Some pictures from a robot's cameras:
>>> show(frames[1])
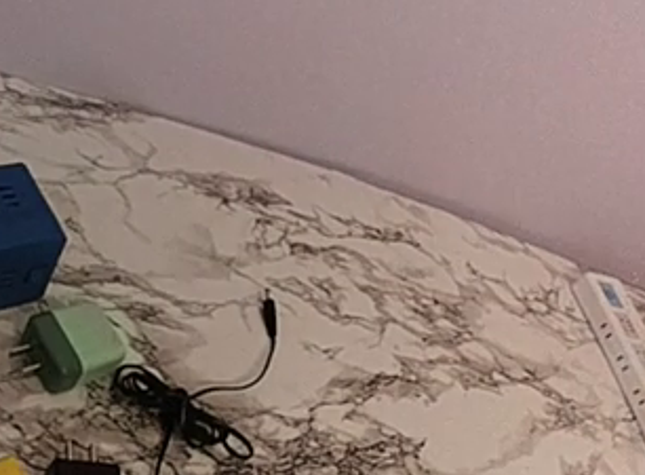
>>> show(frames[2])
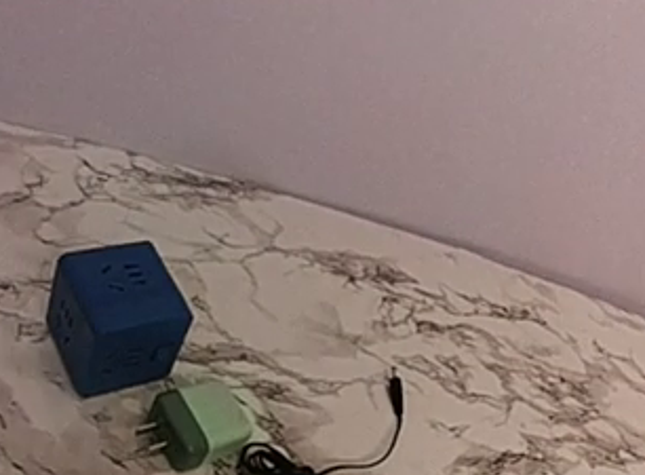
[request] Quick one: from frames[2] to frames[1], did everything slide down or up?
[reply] up
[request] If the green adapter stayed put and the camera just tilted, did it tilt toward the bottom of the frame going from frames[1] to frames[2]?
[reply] no
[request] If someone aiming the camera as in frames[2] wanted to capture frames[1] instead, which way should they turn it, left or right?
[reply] right
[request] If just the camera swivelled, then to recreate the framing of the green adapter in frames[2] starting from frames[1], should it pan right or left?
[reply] left
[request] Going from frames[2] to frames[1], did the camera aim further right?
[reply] yes
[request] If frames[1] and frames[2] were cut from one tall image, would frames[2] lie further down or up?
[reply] up
